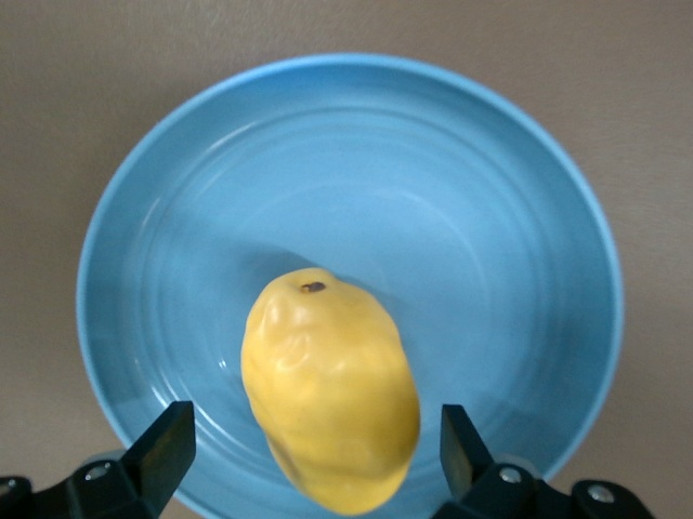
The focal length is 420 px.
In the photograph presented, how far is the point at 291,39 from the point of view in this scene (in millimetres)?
150

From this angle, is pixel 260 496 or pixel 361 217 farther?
pixel 260 496

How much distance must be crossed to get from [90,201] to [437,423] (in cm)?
17.0

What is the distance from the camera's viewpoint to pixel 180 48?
0.152m

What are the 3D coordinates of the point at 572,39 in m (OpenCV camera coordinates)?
(0.079, -0.079, 0.148)

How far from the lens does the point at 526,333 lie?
0.165 m

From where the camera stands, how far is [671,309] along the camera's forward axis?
171 mm

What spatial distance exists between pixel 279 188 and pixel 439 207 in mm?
60

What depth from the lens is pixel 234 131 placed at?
0.478 ft

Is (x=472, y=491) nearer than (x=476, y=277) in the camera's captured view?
Yes

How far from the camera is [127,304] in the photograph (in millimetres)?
162

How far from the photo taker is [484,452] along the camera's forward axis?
0.116 m

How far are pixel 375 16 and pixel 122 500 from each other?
0.163 metres

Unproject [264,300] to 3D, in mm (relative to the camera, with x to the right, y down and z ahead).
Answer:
(-27, 13, 135)

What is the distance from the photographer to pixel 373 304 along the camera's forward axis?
0.141m

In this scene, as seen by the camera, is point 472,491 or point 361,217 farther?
point 361,217

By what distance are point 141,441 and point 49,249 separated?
100 mm

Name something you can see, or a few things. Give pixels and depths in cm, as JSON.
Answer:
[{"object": "potato", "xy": [329, 389], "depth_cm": 12.3}]
